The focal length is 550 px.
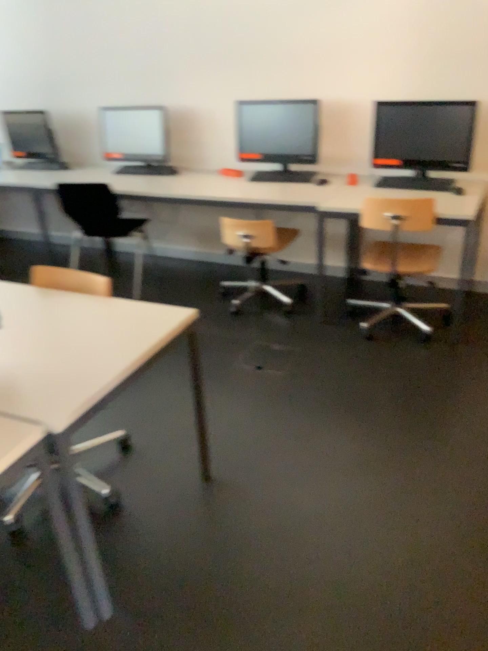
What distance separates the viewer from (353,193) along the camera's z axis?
10.2ft

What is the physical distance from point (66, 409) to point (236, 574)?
825mm

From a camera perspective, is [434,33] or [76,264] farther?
[76,264]

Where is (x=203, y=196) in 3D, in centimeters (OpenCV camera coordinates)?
(-25, -77, 343)

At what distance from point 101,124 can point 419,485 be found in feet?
11.4

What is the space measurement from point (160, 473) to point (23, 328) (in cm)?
83

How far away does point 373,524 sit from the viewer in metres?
1.93

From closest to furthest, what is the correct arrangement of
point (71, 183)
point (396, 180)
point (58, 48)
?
point (396, 180) → point (71, 183) → point (58, 48)

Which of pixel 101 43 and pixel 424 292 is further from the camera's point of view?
pixel 101 43

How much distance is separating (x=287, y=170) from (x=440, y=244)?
1.18 meters

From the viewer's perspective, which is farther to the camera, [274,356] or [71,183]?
[71,183]

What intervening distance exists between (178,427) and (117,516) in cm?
56

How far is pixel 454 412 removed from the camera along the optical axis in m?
2.49

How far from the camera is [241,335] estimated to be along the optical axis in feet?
10.8

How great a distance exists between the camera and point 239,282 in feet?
13.0

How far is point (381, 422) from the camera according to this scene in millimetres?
2461

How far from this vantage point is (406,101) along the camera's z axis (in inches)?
130

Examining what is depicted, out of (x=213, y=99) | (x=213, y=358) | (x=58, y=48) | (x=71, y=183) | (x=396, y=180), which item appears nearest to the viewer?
(x=213, y=358)

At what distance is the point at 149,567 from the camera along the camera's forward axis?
5.94 feet

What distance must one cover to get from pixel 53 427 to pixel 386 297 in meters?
2.74

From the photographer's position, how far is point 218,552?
1.85 m

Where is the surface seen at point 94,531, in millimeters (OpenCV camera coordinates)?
(-530, 758, 1953)

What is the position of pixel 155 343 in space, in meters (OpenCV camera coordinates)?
(-0.28, 0.08, 1.73)
